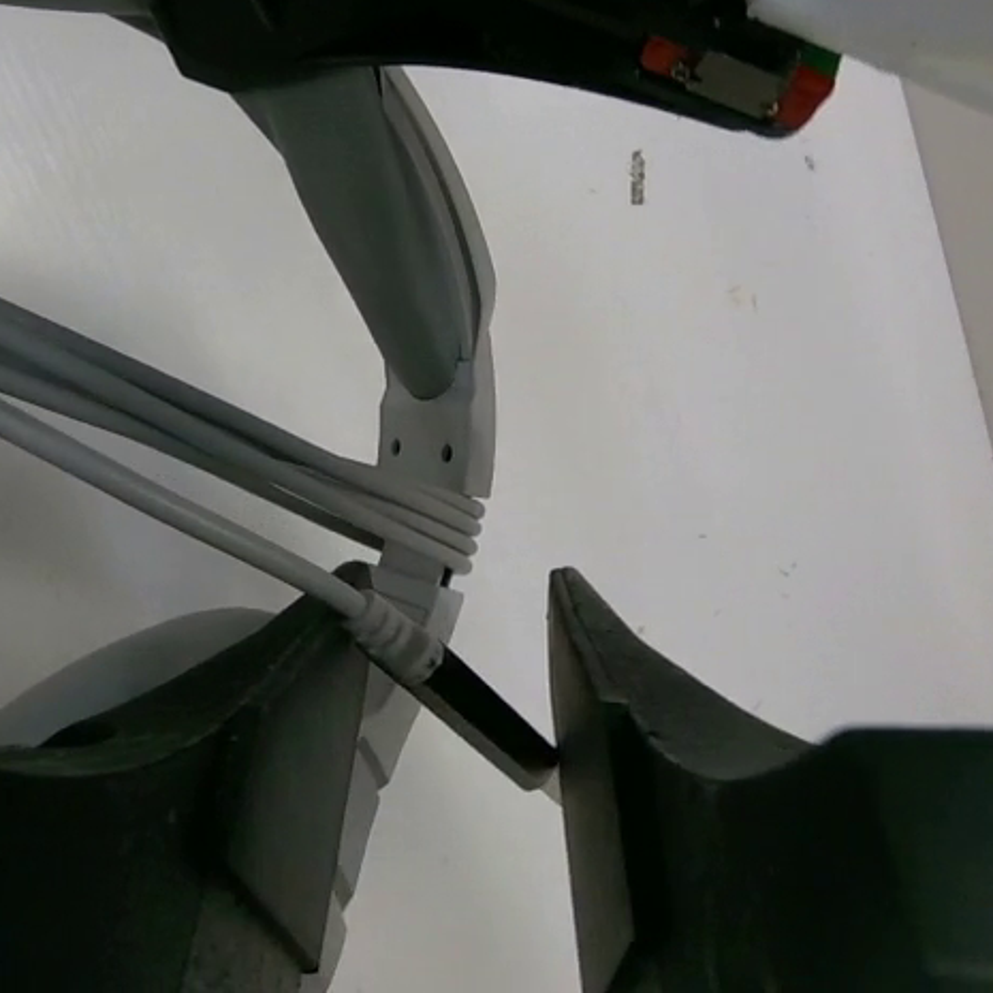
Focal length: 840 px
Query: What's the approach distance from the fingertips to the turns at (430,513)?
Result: 22 mm.
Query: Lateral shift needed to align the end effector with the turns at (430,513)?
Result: Left 6 mm.
